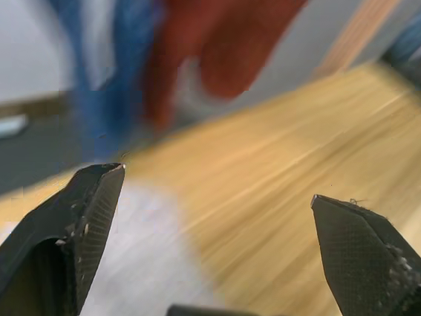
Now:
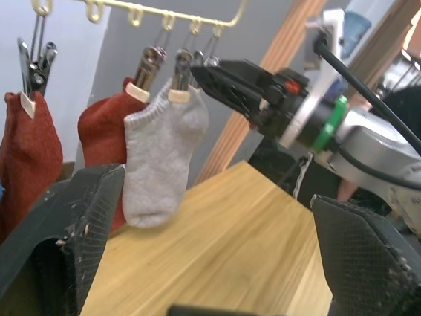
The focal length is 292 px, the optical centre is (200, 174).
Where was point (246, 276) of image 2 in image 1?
[344, 152]
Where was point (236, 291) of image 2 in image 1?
[331, 164]
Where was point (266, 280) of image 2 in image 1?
[366, 158]
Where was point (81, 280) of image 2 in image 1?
on the gripper
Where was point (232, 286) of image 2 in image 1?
[327, 159]
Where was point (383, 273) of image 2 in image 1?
on the gripper
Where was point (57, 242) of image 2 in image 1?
on the gripper
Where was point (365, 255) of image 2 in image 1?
on the gripper
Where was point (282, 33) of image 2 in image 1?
out of view
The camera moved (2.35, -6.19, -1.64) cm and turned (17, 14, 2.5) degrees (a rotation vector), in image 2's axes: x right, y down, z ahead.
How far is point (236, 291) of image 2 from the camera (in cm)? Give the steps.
Match in image 1: (331, 164)
Lens distortion: small
With the camera's turn undone = (331, 164) rotated by (-17, -14, -2.5) degrees = (256, 246)
Shift in y = 246 - 291 = -45 px
Pixels from centre = 246 - 174 = 72 px
Depth = (focal length * move down - pixels from centre * move ahead) / shift = (292 * (-6.19) - 72 * (-1.64)) / (-45) = (-1807.48 - (-118.08)) / (-45) = -1689.4 / (-45) = 37.5 cm
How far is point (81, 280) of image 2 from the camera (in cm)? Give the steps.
Match in image 1: it moves with the camera, so can't triangulate
Depth by eye: about 6.7 cm
